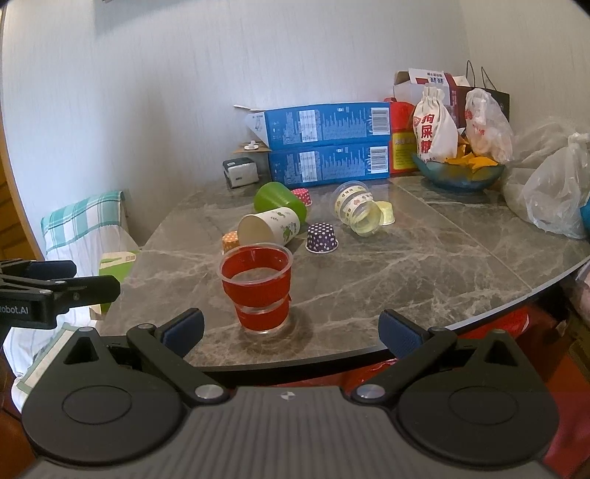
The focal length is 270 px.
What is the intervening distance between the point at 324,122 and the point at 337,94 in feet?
0.981

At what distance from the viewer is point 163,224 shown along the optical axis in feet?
1.984

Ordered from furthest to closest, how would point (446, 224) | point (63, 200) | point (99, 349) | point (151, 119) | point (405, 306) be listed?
point (63, 200) → point (151, 119) → point (446, 224) → point (405, 306) → point (99, 349)

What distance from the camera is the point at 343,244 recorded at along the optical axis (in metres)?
0.411

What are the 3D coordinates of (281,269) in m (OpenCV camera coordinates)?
(-0.012, 0.023, 0.272)

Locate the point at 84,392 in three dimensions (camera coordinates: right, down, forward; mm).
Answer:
(-49, 34, 43)

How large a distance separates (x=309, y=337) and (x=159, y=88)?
89.2 cm

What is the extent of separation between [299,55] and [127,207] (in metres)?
0.808

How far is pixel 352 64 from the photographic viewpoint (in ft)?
2.475

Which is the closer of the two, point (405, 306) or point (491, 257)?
point (405, 306)

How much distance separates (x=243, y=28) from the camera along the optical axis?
0.664 metres

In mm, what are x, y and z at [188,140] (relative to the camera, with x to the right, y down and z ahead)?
(-346, -350, 821)

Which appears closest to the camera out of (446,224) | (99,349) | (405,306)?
(99,349)

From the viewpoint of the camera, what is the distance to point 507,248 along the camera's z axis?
1.082ft

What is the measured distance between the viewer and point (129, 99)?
0.718 m

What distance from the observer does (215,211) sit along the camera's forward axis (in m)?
0.618

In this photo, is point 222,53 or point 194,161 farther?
point 194,161

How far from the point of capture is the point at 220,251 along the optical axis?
1.459ft

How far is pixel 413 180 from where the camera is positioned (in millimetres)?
641

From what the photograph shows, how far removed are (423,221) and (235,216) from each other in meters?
0.376

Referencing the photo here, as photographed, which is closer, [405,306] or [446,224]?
[405,306]

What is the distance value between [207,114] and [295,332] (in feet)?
2.569

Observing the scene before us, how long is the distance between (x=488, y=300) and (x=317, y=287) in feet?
0.690
